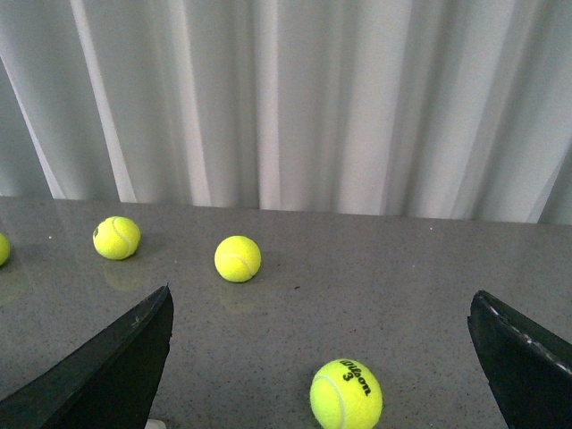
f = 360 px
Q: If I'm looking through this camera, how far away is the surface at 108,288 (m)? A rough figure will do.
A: Estimated at 0.52 metres.
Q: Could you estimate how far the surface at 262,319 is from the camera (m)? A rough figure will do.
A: The surface at 262,319 sits about 0.47 metres away.
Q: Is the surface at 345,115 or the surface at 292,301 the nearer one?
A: That's the surface at 292,301.
